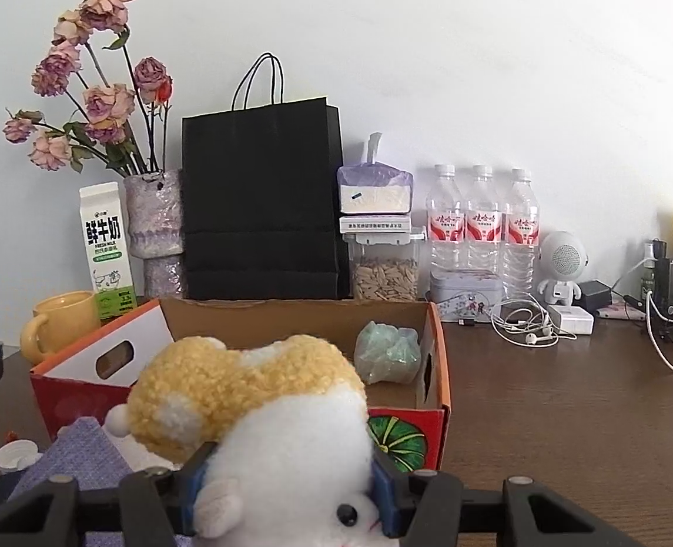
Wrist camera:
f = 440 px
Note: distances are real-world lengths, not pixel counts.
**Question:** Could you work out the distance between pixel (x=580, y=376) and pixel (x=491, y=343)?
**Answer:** ~128 mm

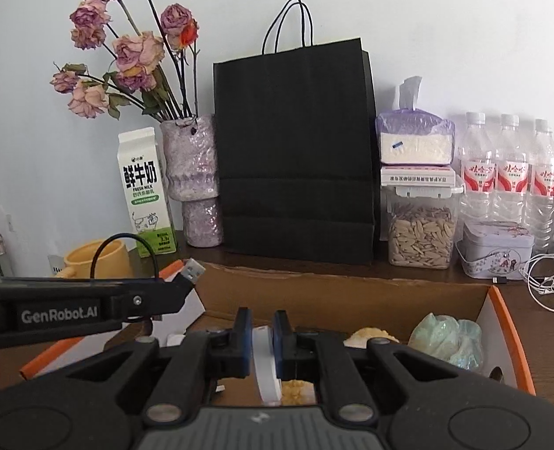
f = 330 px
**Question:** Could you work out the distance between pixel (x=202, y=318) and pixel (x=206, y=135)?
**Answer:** ~312 mm

